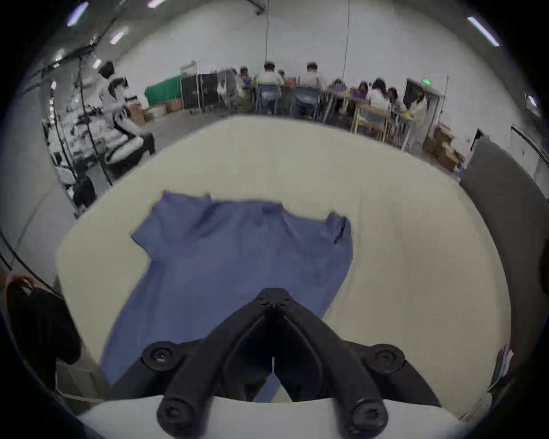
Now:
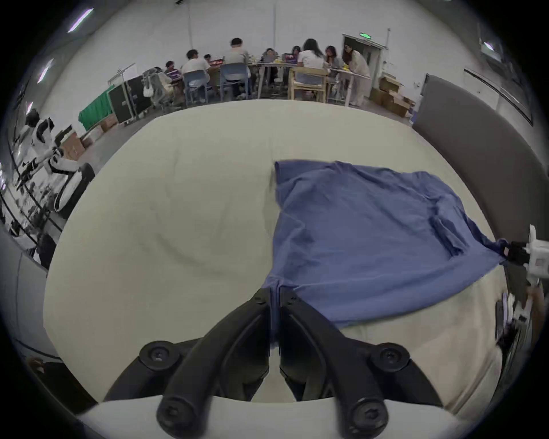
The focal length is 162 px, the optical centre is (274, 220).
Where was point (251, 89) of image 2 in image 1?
[318, 113]
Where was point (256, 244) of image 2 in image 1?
[362, 251]
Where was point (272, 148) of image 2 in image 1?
[363, 177]
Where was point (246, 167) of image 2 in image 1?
[346, 186]
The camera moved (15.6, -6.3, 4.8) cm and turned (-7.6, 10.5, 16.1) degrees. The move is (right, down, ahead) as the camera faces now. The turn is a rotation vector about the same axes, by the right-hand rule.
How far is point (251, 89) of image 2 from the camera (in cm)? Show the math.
Match in image 1: (318, 113)
Lens distortion: too large to triangulate
Estimated depth ≈ 236.6 cm
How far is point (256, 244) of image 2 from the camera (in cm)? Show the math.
Match in image 1: (362, 251)
Lens distortion: too large to triangulate
Estimated depth ≈ 27.5 cm
